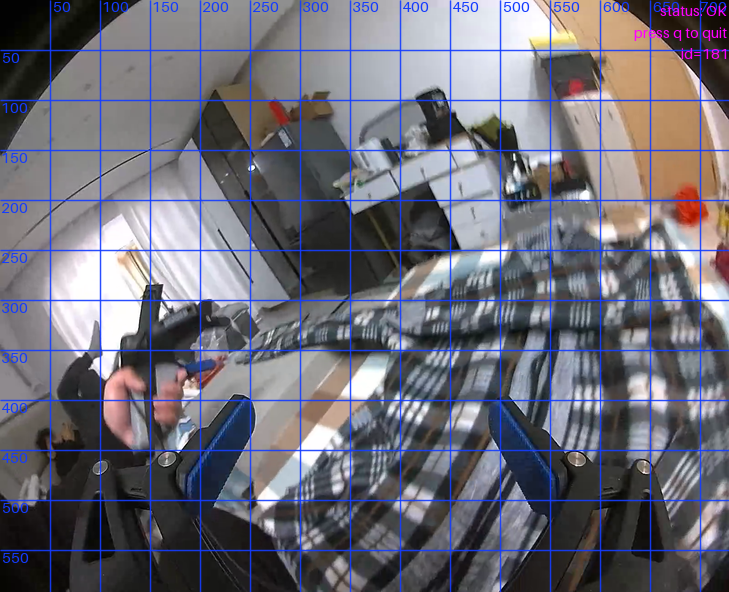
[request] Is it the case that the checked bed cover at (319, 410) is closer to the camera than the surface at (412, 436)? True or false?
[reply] false
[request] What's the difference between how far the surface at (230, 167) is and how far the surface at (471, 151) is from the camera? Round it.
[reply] 89 centimeters
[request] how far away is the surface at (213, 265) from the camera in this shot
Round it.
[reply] 284 centimeters
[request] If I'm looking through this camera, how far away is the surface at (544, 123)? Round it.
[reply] 112 centimeters
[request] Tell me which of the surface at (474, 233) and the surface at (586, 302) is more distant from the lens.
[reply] the surface at (474, 233)
